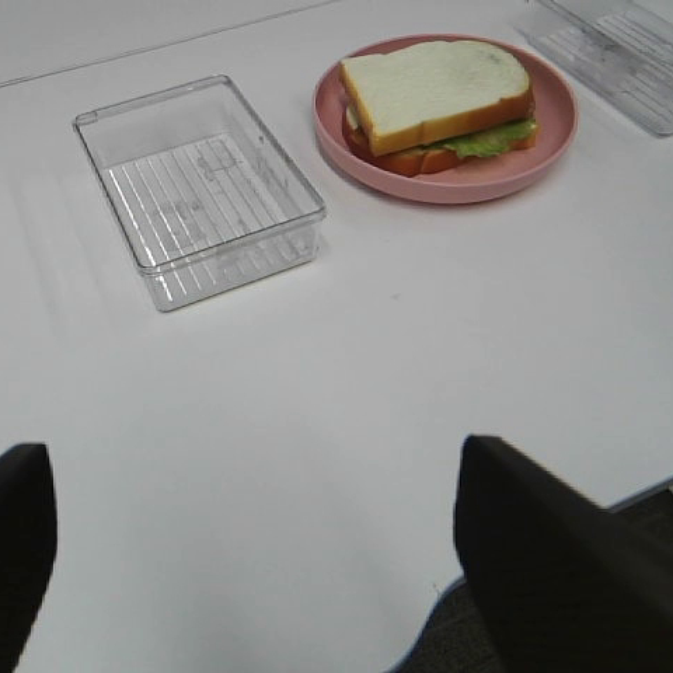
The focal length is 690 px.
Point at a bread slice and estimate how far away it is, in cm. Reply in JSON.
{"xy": [428, 91], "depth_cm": 53.2}
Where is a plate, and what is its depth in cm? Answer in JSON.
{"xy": [477, 181], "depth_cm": 53.2}
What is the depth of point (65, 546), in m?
0.37
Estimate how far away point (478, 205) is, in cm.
52.5
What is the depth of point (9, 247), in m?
0.52
